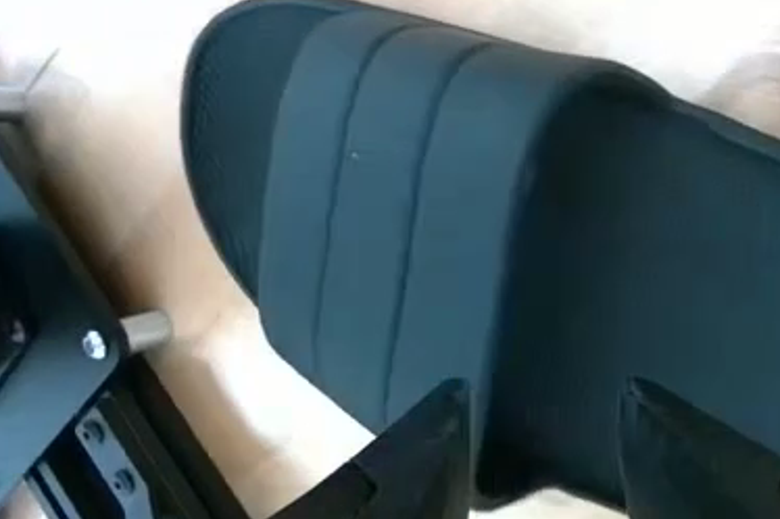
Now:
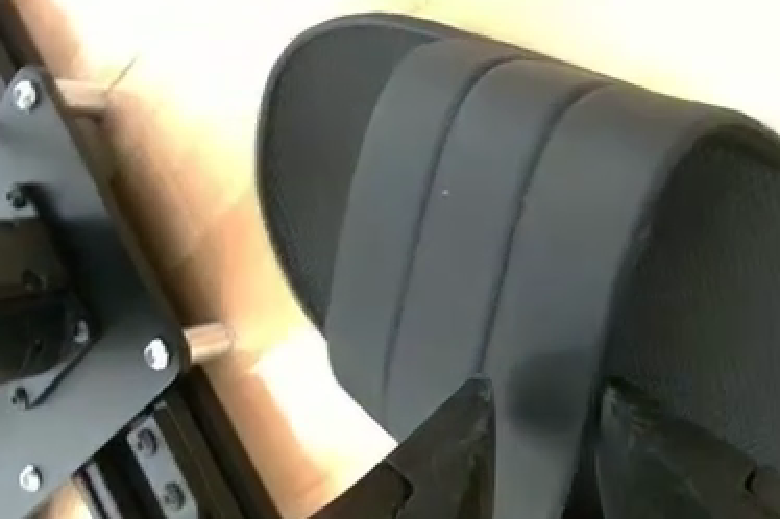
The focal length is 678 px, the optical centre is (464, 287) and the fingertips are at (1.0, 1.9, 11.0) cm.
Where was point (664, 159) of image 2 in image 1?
[541, 113]
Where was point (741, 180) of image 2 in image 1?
[622, 126]
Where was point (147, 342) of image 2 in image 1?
[84, 335]
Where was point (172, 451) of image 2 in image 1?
[119, 439]
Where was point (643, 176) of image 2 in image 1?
[523, 131]
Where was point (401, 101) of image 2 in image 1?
[309, 76]
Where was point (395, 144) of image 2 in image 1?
[306, 118]
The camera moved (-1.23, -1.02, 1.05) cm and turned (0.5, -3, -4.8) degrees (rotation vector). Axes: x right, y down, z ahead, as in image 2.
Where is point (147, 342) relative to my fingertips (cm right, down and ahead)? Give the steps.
Match in image 1: (84, 335)
Lens distortion: small
Without the rotation = (84, 335) rotated by (-0.5, 3, 4.8) degrees = (126, 310)
Parallax in y = 310 - 342 = -32 px
Pixels from centre = 310 - 287 = 23 px
Depth = (focal length · move down - pixels from centre · move ahead) / parallax = (678 · (-1.02) - 23 · 1.05) / (-32) = (-691.56 - 24.15) / (-32) = -715.71 / (-32) = 22.4 cm
Right of the camera = (x - centre x) · depth / focal length = (147 - 464) · 22.4 / 678 = -10.5 cm
Down from the camera = (y - centre y) · depth / focal length = (342 - 287) · 22.4 / 678 = 1.8 cm
Offset = (right, down, depth) - fingertips = (-10.5, 1.8, 22.4) - (1.0, 1.9, 11.0) = (-11.5, -0.1, 11.4) cm
Between the fingers? no
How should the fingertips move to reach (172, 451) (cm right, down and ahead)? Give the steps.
Match in image 1: (119, 439)
Lens distortion: small
Without the rotation = (119, 439) rotated by (-0.5, 3, 4.8) degrees = (151, 414)
Parallax in y = 414 - 451 = -37 px
Pixels from centre = 414 - 287 = 127 px
Depth = (focal length · move down - pixels from centre · move ahead) / parallax = (678 · (-1.02) - 127 · 1.05) / (-37) = (-691.56 - 133.35) / (-37) = -824.91 / (-37) = 22.3 cm
Right of the camera = (x - centre x) · depth / focal length = (172 - 464) · 22.3 / 678 = -9.6 cm
Down from the camera = (y - centre y) · depth / focal length = (451 - 287) · 22.3 / 678 = 5.4 cm
Offset = (right, down, depth) - fingertips = (-9.6, 5.4, 22.3) - (1.0, 1.9, 11.0) = (-10.6, 3.5, 11.3) cm
Between the fingers? no
